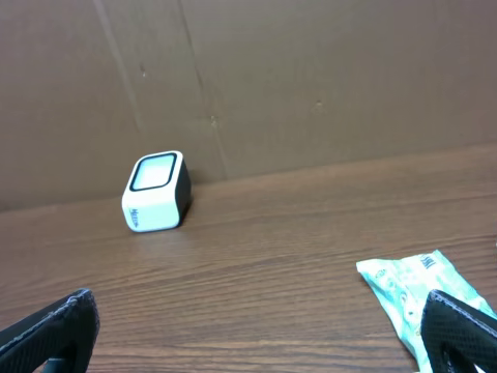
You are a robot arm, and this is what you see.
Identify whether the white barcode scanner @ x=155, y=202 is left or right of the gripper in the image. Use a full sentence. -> Relative to the gripper, the white barcode scanner @ x=155, y=202 is on the left.
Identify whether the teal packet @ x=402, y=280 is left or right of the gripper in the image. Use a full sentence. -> Relative to the gripper, the teal packet @ x=402, y=280 is on the right.
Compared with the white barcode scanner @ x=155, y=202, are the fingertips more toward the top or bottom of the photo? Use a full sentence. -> The fingertips are nearer the bottom of the photo than the white barcode scanner @ x=155, y=202.
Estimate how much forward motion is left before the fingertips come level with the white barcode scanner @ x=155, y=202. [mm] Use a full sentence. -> Along the gripper's pointing direction, the white barcode scanner @ x=155, y=202 lies ahead of the fingertips by 384mm.
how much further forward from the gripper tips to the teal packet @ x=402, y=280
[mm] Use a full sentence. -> The gripper's remaining advance to be level with the teal packet @ x=402, y=280 is 172mm.
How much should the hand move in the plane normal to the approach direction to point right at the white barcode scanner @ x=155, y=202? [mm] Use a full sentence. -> The in-plane displacement from the gripper axis to the white barcode scanner @ x=155, y=202 amounts to 159mm left and 167mm down.
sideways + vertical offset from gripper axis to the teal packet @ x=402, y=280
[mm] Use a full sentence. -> Aligning the claw with the teal packet @ x=402, y=280 in the gripper's own frame takes 131mm right and 135mm down.
